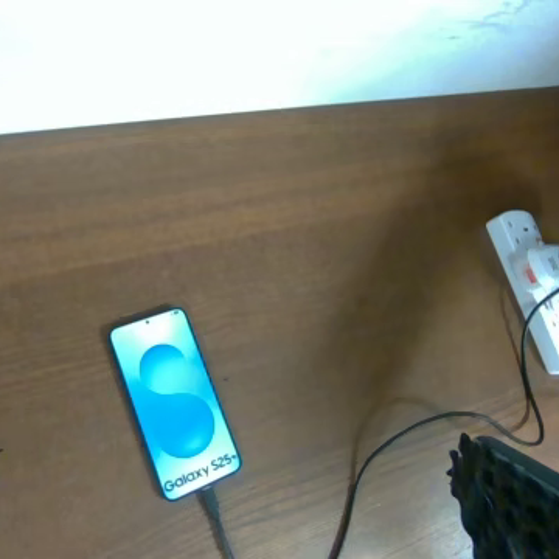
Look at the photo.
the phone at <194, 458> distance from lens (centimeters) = 44
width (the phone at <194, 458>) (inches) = 3
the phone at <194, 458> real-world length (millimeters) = 160
